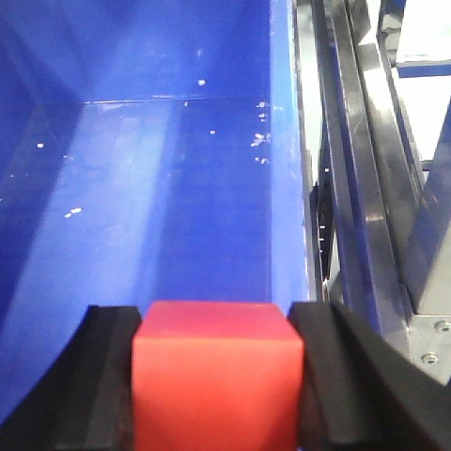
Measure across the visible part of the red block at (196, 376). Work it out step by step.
Actual span: about 3.1 cm
Opposite edges: (132, 376), (302, 376)
Span in the image = 302 - 132 = 170 px
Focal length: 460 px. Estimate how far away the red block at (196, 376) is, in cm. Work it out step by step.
Distance = focal length * actual span / span in the image = 460 * 3.1 / 170 = 8.4 cm
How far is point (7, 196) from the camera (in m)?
0.53
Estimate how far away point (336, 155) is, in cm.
54.9
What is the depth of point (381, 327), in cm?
37.3
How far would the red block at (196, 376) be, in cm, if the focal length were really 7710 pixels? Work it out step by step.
Distance = focal length * actual span / span in the image = 7710 * 3.1 / 170 = 140.6 cm
